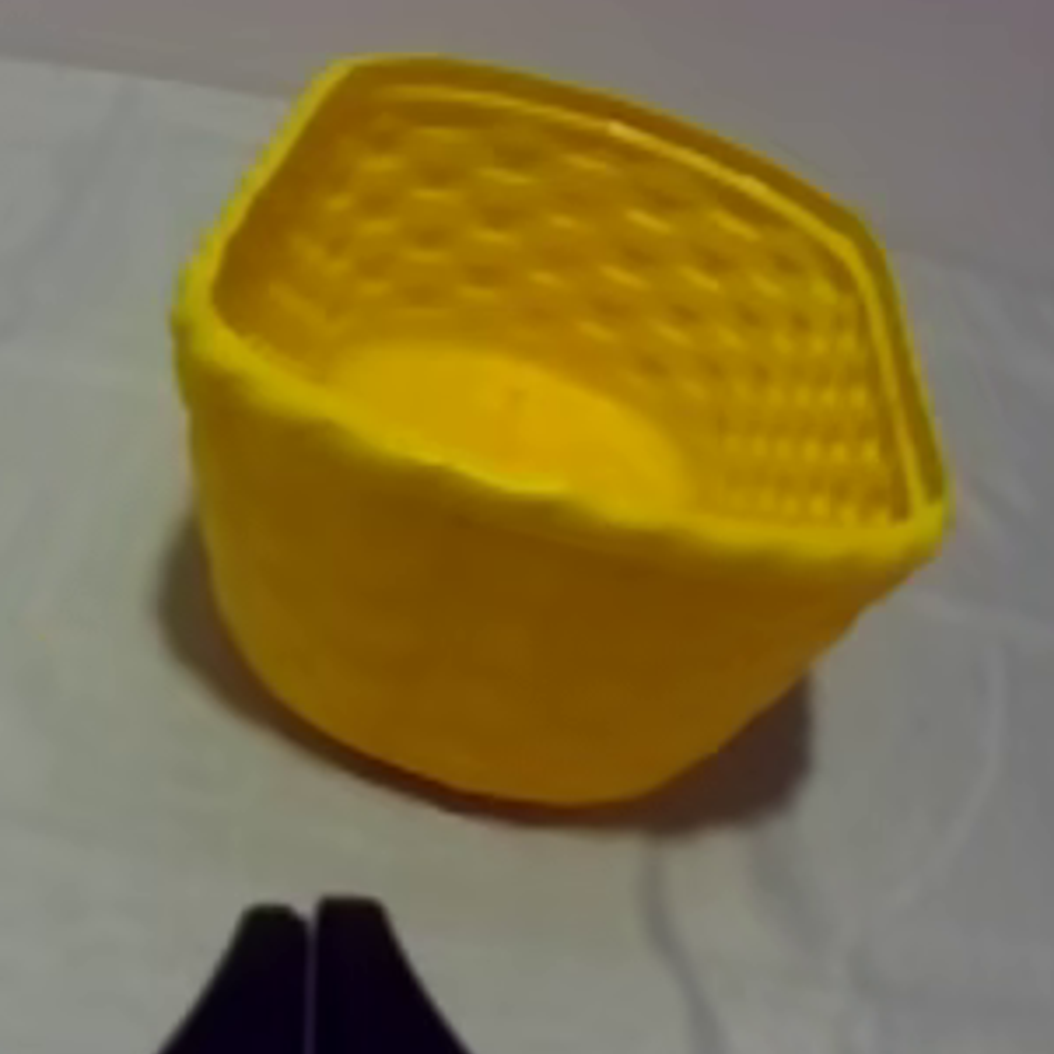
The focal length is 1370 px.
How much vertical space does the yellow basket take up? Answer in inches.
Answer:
I'd say 4.2 inches.
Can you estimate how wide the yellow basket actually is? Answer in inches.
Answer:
It measures about 6.5 inches.
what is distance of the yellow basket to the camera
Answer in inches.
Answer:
That's 17.6 inches.
